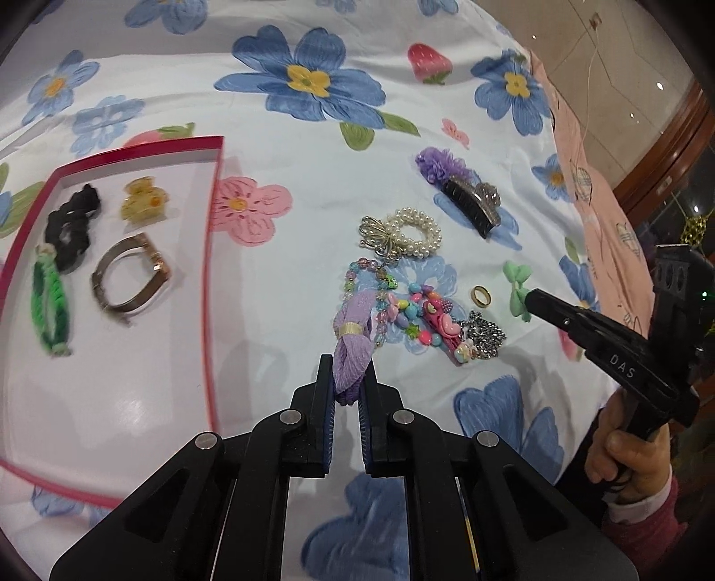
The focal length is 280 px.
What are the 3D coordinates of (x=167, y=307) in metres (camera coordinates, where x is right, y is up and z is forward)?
(-0.116, -0.009, 0.154)

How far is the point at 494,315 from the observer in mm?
248

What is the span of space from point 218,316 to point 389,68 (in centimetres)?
54.5

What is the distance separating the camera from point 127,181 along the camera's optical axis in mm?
188

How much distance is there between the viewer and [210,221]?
172 millimetres

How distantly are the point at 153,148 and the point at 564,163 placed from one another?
0.767m

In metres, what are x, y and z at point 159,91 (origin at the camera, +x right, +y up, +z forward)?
(-0.248, 0.271, 0.228)

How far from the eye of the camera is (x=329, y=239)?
22.4 centimetres

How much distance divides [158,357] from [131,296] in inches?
2.03

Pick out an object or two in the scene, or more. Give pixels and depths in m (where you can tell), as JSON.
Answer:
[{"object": "watch", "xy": [132, 279], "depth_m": 0.154}, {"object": "gold ring", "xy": [482, 295]}, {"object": "red tray", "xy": [167, 357], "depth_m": 0.139}, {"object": "green tie", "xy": [518, 286]}, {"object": "green braid", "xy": [49, 309]}, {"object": "beaded string", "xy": [384, 286]}]

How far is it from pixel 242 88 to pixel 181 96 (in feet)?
0.289

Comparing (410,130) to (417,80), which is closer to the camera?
(410,130)

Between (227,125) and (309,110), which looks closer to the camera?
(227,125)

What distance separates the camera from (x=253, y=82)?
29.9 centimetres

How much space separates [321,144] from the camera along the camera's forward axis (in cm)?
28.1

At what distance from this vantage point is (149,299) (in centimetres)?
14.7

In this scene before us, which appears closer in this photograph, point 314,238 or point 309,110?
point 314,238

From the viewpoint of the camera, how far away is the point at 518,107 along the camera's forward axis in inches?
18.10
